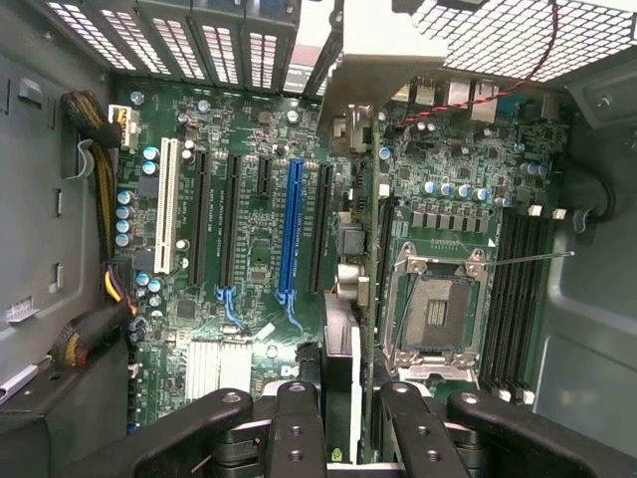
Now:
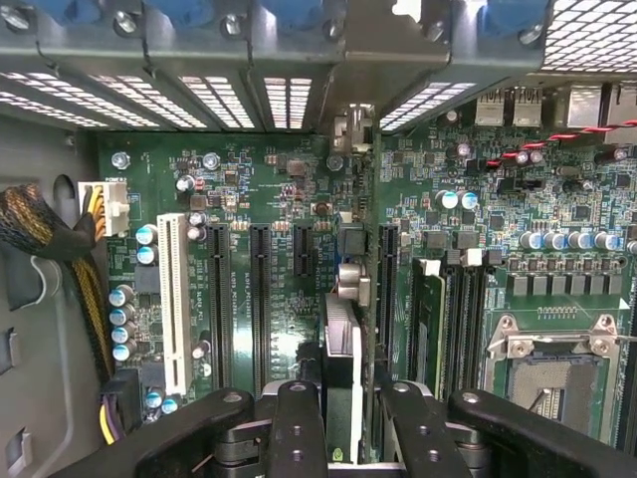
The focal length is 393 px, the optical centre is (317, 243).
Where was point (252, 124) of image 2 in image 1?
[236, 81]
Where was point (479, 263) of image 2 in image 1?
[387, 194]
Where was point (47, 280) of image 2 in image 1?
[87, 162]
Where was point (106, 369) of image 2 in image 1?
[107, 253]
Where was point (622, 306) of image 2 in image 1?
[490, 244]
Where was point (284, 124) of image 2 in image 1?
[258, 84]
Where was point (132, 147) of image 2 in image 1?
[146, 90]
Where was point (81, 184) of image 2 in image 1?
[110, 106]
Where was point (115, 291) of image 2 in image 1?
[123, 192]
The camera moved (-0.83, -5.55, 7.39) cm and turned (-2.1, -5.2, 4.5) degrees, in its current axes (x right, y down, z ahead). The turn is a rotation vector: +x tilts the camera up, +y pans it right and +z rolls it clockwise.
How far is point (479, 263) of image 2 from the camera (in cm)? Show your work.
In image 1: (387, 194)
Lens distortion: small
With the camera's turn undone = (387, 194) rotated by (2.1, 5.2, -4.5) degrees = (420, 171)
Shift in y = 171 - 263 = -92 px
Pixels from centre = 171 - 243 = -72 px
Depth = (focal length * move down - pixels from centre * move ahead) / shift = (393 * (-5.55) - (-72) * 7.39) / (-92) = (-2181.15 - (-532.08)) / (-92) = -1649.07 / (-92) = 17.9 cm
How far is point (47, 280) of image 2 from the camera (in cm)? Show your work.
In image 1: (87, 162)
Lens distortion: small
With the camera's turn undone = (87, 162) rotated by (2.1, 5.2, -4.5) degrees = (125, 167)
Shift in y = 167 - 280 = -113 px
Pixels from centre = 167 - 243 = -76 px
Depth = (focal length * move down - pixels from centre * move ahead) / shift = (393 * (-5.55) - (-76) * 7.39) / (-113) = (-2181.15 - (-561.64)) / (-113) = -1619.51 / (-113) = 14.3 cm
